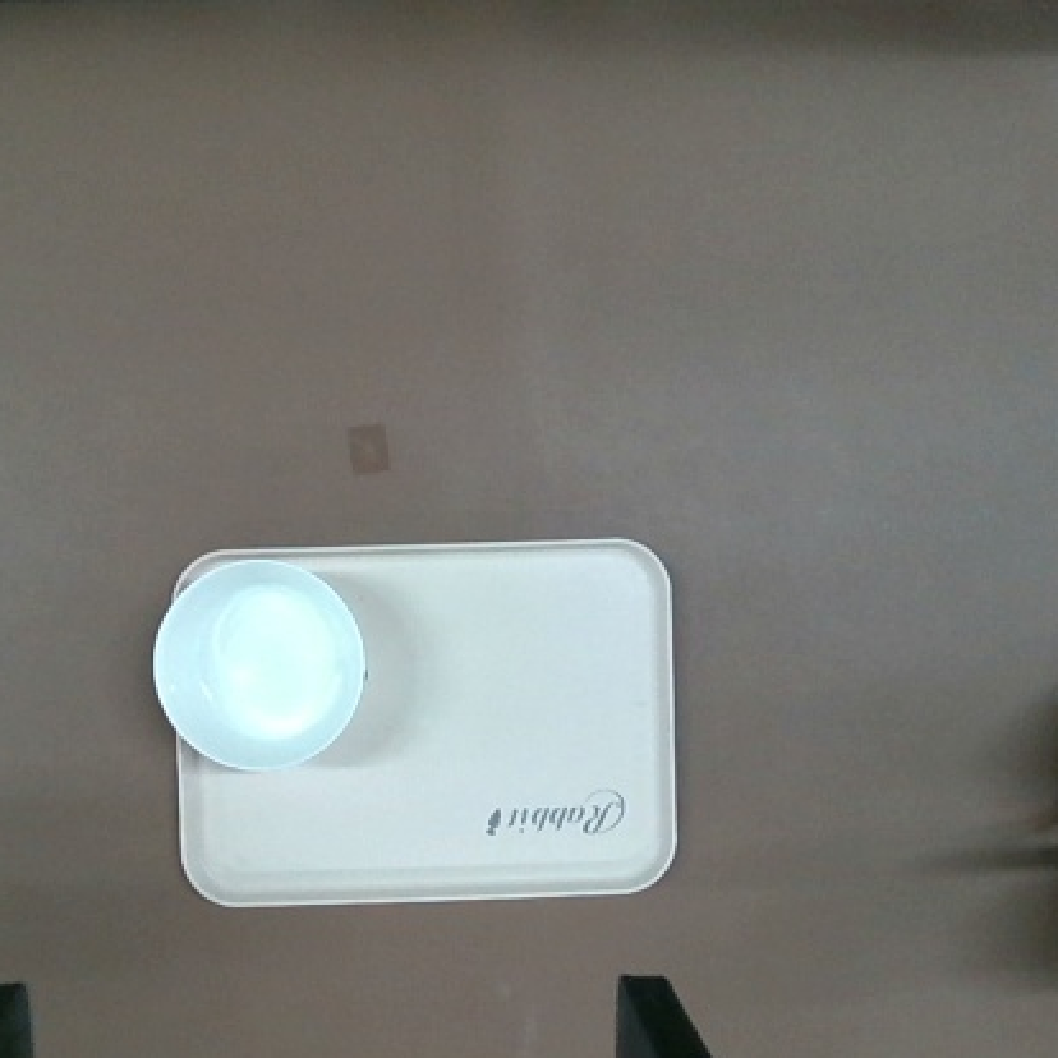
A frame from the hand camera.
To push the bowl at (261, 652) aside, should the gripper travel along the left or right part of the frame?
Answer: left
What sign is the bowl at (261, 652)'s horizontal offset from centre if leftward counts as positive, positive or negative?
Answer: positive
